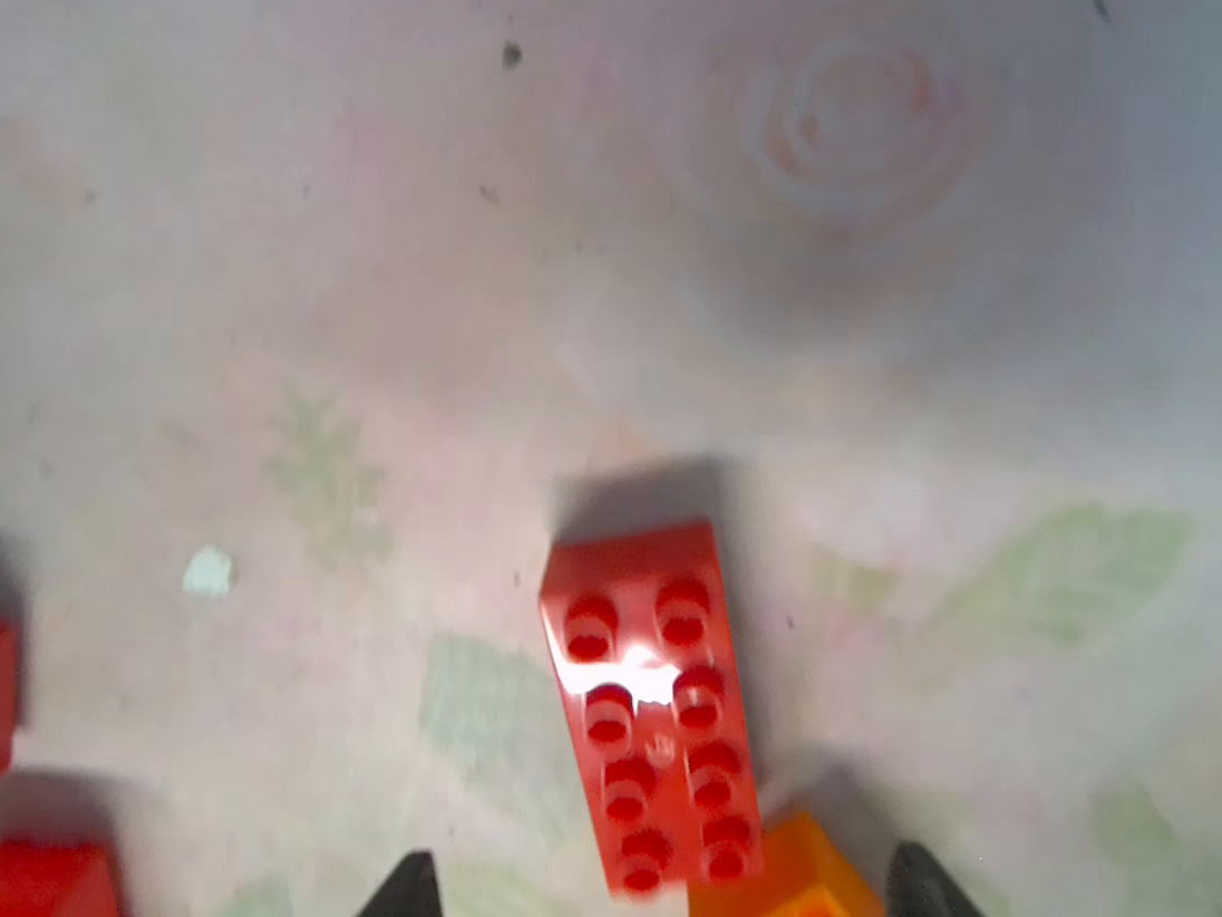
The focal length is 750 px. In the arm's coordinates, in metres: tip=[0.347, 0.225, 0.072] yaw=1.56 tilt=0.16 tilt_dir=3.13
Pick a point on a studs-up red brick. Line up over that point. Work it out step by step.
Studs-up red brick: at (630, 600)
Spot straight below the gripper: (649, 697)
Error right in the picture: about -0.003 m
Error up in the picture: about 0.017 m
Picture right, in the arm's axes = (cos(yaw), sin(yaw)) = (cos(1.56), sin(1.56)) = (0.011, 1.000)
Picture up, in the arm's axes = (-sin(yaw), cos(yaw)) = (-1.000, 0.011)
Move = error right * picture right + error up * picture up = -0.003 * (0.011, 1.000) + 0.017 * (-1.000, 0.011) = (-0.017, -0.003) m
Goal = tip + move = (0.347, 0.225) + (-0.017, -0.003) = (0.330, 0.222) m
Length of the move = sqrt((-0.017)^2 + (-0.003)^2) = 0.017 m
Already lined up (within 0.02 m)? 0.017 < 0.02, so yes
